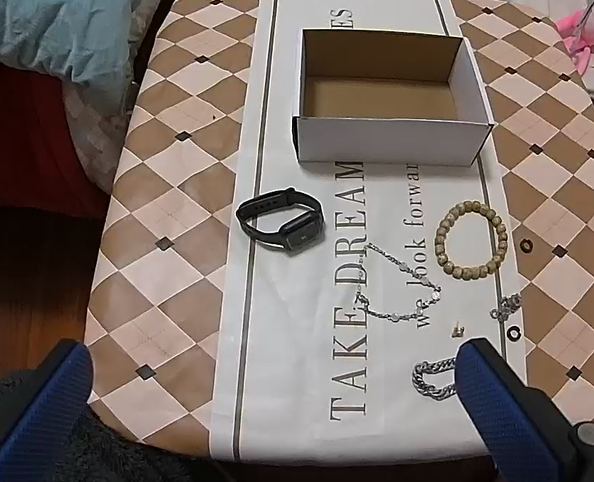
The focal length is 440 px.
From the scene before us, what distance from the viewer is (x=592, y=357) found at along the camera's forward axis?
1.111ft

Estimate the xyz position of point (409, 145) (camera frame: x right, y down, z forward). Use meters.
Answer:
(0.107, -0.089, 0.395)

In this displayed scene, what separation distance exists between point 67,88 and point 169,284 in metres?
0.32

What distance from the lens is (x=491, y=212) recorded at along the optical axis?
39.5cm

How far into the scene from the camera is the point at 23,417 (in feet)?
0.23

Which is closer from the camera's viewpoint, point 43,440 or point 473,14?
point 43,440

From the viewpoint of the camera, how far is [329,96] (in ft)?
1.50

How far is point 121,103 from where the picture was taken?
50.7cm

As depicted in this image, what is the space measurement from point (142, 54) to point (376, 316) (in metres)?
0.55

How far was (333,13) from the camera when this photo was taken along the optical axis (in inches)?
20.40

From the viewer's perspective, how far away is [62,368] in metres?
0.09

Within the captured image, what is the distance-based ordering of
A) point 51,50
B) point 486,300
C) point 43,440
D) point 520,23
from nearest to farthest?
point 43,440 → point 486,300 → point 51,50 → point 520,23

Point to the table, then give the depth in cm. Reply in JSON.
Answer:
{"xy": [184, 213], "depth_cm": 41.0}

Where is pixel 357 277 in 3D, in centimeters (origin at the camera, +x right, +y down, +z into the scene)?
(5.3, 3.3, 38.1)

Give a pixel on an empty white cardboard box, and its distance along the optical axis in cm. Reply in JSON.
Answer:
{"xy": [391, 140], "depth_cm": 39.1}

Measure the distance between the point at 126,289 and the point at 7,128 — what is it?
0.37 meters

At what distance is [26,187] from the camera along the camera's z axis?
63.7 cm

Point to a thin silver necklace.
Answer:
[393, 283]

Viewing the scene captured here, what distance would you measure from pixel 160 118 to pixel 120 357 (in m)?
0.26

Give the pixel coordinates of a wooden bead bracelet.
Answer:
[470,240]

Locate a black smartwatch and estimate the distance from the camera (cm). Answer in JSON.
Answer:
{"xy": [284, 220], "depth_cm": 40.5}

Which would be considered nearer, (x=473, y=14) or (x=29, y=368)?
(x=473, y=14)

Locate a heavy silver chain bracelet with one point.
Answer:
[434,380]
